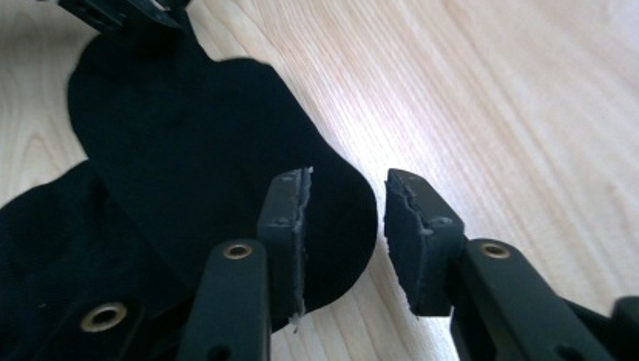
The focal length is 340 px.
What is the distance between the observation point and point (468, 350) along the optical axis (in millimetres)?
64

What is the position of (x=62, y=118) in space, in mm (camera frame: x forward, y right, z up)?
(172, -133, 32)

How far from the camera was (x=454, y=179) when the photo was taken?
13.7 cm

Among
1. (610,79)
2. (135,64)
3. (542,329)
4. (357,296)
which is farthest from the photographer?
(135,64)

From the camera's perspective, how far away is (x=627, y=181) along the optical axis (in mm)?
130

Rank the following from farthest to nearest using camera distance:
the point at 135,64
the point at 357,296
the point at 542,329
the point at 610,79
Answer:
the point at 135,64
the point at 610,79
the point at 357,296
the point at 542,329

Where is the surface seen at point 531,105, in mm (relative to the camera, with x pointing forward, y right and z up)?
(146, 93, 33)

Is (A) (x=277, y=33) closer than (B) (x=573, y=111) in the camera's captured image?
No

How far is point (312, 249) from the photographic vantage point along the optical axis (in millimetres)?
115

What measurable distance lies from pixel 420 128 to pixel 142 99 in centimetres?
13.6

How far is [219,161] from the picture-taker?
14.6 centimetres

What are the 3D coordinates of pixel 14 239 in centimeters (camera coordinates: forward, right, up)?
(12.3, -11.3, -2.2)

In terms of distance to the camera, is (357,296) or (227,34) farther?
(227,34)

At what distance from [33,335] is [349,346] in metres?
0.103

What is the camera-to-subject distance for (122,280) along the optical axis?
0.116 metres

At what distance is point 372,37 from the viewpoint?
0.557 ft

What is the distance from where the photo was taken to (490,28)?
16.5 cm

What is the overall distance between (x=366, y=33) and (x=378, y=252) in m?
0.116

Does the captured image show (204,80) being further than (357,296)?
Yes

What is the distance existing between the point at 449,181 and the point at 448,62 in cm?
6.1

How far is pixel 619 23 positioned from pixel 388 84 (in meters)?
0.112

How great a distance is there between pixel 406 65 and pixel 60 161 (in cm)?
17.4

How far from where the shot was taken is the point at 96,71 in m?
0.176
